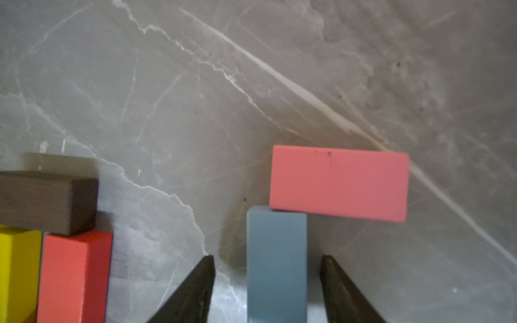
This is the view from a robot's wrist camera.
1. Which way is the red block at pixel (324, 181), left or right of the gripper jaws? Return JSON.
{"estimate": "right"}
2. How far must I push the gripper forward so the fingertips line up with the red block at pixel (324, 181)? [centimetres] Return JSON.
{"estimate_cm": 1.0}
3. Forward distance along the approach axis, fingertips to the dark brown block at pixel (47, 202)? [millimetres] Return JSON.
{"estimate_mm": 20}
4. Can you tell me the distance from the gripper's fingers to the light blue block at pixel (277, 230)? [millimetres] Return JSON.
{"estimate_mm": 22}
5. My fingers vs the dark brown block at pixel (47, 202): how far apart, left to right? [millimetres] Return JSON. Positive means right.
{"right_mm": -125}
